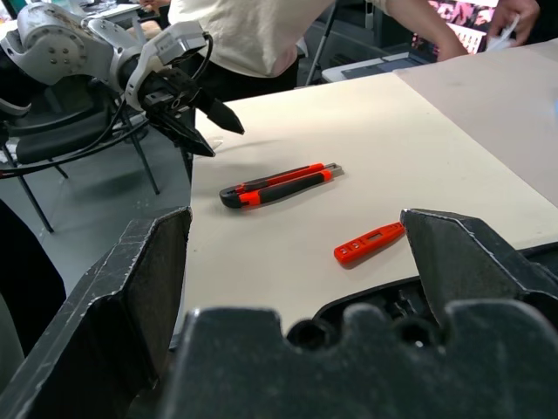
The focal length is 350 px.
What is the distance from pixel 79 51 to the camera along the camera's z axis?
362 mm

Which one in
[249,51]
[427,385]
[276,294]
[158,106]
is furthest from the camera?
[249,51]

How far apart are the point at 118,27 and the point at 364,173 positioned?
0.340m

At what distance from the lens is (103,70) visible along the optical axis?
15.26 inches

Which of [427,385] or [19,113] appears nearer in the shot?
[427,385]

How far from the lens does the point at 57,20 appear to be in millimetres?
341

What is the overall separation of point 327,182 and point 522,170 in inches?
8.58

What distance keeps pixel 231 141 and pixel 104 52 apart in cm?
21.3

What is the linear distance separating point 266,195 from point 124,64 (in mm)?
218

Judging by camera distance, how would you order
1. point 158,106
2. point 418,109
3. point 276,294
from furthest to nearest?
point 418,109 > point 158,106 > point 276,294

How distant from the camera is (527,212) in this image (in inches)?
13.17

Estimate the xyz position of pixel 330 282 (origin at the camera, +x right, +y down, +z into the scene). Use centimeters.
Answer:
(5.0, 6.7, 31.1)

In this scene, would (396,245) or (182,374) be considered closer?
(182,374)

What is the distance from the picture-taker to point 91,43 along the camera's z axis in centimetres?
36.5

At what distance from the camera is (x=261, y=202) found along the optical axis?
39.8 centimetres

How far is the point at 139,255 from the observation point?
6.6 cm

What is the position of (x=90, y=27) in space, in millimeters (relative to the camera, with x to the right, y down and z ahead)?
(-202, -197, 373)

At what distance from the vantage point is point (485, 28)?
2.590 ft

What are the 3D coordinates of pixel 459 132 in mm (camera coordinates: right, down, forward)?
(251, -103, 465)

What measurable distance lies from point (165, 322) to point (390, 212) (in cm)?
32.5

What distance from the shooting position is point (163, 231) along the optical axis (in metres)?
0.078

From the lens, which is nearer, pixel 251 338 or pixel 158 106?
pixel 251 338
